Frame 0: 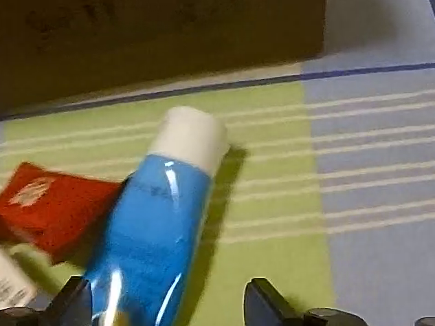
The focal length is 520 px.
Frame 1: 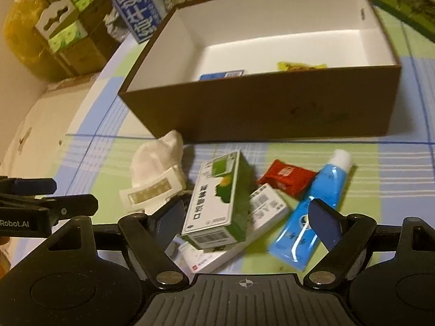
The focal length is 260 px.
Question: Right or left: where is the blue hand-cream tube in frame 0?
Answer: Left

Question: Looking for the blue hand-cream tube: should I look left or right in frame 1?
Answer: Right

